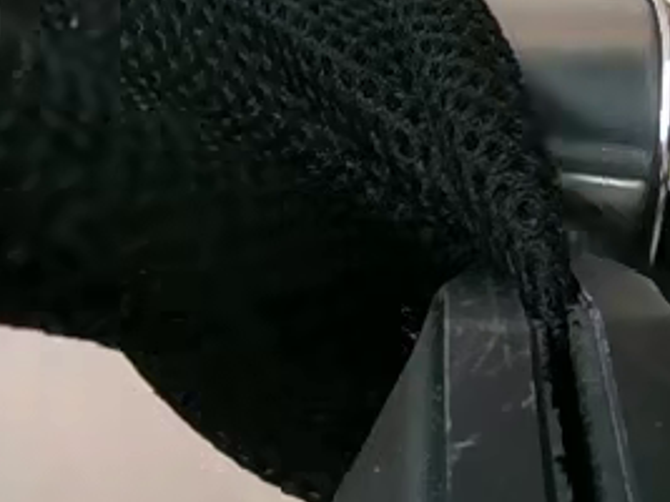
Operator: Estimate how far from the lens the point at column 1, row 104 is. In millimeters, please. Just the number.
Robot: 82
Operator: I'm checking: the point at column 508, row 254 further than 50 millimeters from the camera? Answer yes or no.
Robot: yes
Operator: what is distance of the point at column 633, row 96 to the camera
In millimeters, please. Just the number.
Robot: 116
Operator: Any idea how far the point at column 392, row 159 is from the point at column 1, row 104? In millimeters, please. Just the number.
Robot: 36
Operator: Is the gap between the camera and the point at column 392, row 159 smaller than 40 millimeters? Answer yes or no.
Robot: no
